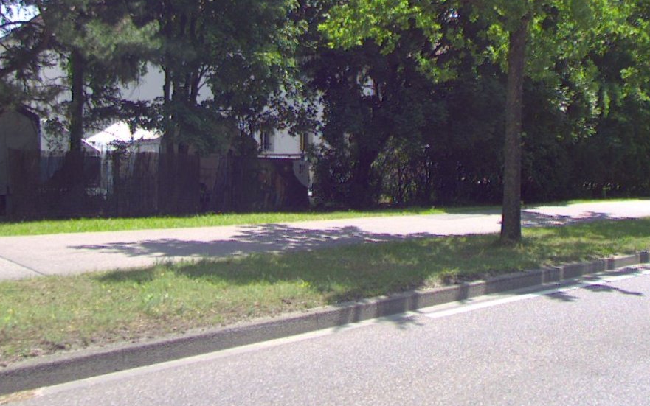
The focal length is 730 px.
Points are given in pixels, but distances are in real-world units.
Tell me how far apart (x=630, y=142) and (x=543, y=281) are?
73.5 feet

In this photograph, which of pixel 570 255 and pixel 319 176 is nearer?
pixel 570 255

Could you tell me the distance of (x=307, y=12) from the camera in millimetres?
20561

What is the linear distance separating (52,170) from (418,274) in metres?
13.6

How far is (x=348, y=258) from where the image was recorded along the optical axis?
9.82m

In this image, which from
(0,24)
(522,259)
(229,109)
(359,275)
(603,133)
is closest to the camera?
(359,275)

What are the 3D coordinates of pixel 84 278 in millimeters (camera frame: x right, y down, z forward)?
(-2573, 775, 7668)

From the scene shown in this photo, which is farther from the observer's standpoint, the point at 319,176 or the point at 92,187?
the point at 319,176

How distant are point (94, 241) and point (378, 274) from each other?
4.19 metres

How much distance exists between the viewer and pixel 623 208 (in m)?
21.4

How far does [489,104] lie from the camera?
2183 cm

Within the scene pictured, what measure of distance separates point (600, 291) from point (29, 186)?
14634 mm

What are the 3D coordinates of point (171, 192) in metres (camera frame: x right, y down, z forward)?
(-4.65, -0.29, 21.83)

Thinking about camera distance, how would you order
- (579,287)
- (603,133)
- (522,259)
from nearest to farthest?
(579,287)
(522,259)
(603,133)

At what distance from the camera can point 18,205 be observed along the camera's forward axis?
1846 centimetres

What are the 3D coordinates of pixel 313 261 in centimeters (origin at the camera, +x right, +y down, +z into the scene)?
(-16, 71, 944)

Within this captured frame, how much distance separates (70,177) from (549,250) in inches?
517

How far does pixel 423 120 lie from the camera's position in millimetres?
22411

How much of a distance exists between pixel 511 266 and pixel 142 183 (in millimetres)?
13899

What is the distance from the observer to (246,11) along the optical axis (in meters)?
18.3

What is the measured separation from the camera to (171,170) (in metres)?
21.8

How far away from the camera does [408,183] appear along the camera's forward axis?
94.8 ft

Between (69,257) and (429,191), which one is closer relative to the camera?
(69,257)
